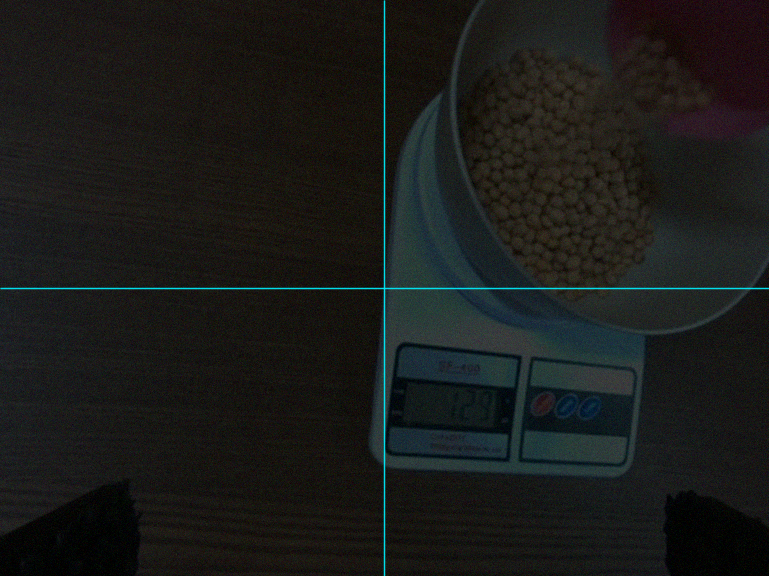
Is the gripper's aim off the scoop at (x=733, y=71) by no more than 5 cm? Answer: No
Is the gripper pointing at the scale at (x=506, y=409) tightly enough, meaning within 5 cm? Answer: No
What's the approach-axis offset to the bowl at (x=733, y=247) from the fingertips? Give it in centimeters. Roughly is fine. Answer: Approximately 19 cm
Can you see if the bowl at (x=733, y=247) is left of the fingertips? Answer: No
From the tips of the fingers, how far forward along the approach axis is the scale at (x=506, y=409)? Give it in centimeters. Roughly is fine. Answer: Approximately 18 cm
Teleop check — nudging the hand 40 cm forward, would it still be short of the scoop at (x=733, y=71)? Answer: No
